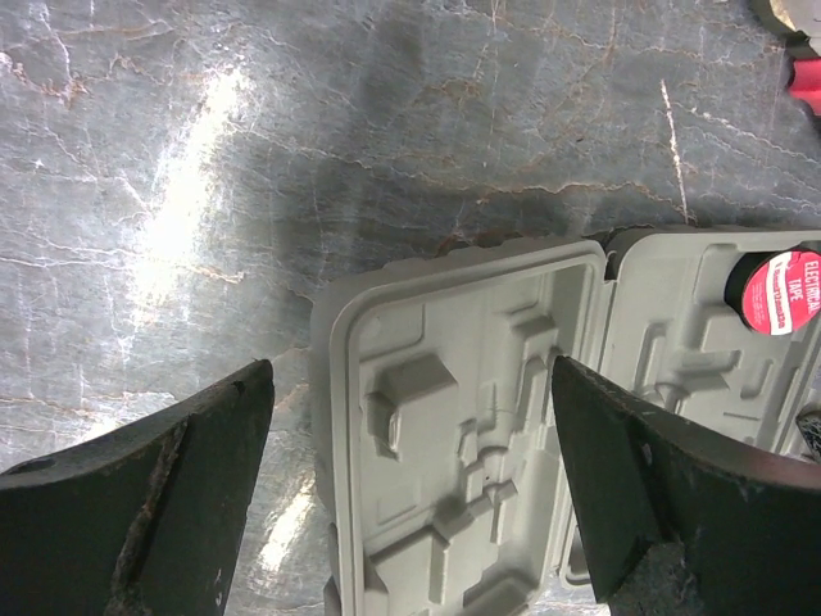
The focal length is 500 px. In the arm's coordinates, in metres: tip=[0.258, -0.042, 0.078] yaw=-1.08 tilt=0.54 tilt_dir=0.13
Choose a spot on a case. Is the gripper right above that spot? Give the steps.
Case: pixel (440, 327)
Going straight down, the gripper lands at: (400, 351)
Offset right in the image ≈ 0.016 m
Offset up in the image ≈ 0.004 m
Image right, in the arm's axes = (cos(yaw), sin(yaw)) = (cos(-1.08), sin(-1.08)) = (0.471, -0.882)
Image up, in the arm's axes = (-sin(yaw), cos(yaw)) = (0.882, 0.471)
Move = offset right × image right + offset up × image up = 0.016 × (0.471, -0.882) + 0.004 × (0.882, 0.471) = (0.011, -0.012) m
New position = tip + move = (0.258, -0.042) + (0.011, -0.012) = (0.269, -0.054) m
Distance to move = √(0.011² + (-0.012)²) = 0.016 m
Lined up (within 0.02 m)? 0.016 < 0.02, so yes
